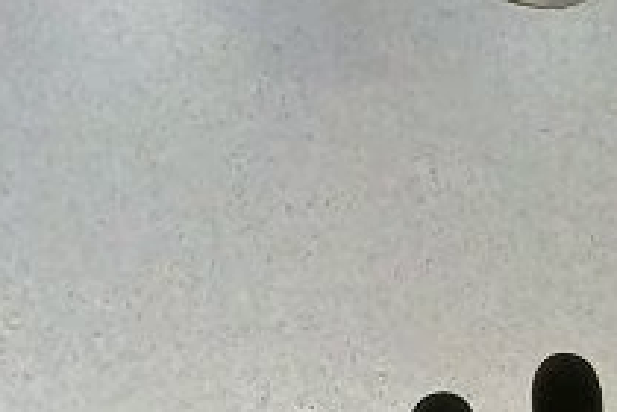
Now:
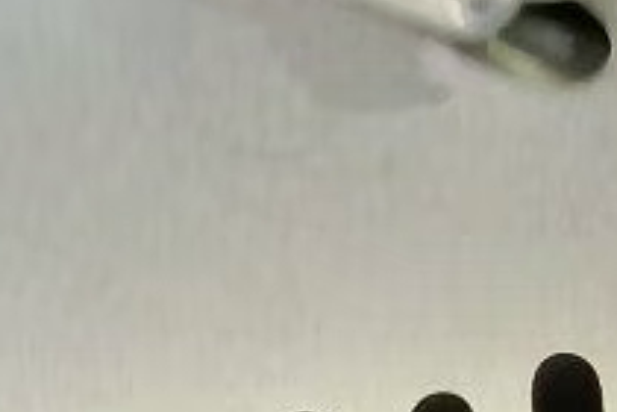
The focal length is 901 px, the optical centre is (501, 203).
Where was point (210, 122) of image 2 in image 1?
[530, 263]
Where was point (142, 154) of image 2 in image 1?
[461, 294]
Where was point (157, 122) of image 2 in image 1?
[478, 264]
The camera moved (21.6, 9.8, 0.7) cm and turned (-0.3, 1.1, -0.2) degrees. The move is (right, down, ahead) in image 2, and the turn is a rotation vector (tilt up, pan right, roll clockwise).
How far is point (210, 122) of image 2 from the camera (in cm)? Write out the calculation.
Same point in image 1: (530, 263)
Lens distortion: small
Corrected for the turn = (530, 263) rotated by (0.3, -1.1, 0.2) degrees = (512, 258)
Disparity in x = 512 - 210 = 302 px
Pixels from centre = 512 - 501 = 11 px
Depth = (focal length · move right - pixels from centre · move ahead) / disparity = (901 · 21.6 - 11 · 0.7) / 302 = (19461.6 - 7.7) / 302 = 19453.9 / 302 = 64.4 cm
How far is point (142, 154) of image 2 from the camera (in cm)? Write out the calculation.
Same point in image 1: (461, 294)
Lens distortion: small
Corrected for the turn = (461, 294) rotated by (0.3, -1.1, 0.2) degrees = (443, 289)
Disparity in x = 443 - 142 = 301 px
Pixels from centre = 443 - 501 = -58 px
Depth = (focal length · move right - pixels from centre · move ahead) / disparity = (901 · 21.6 - (-58) · 0.7) / 301 = (19461.6 - (-40.6)) / 301 = 19502.2 / 301 = 64.8 cm
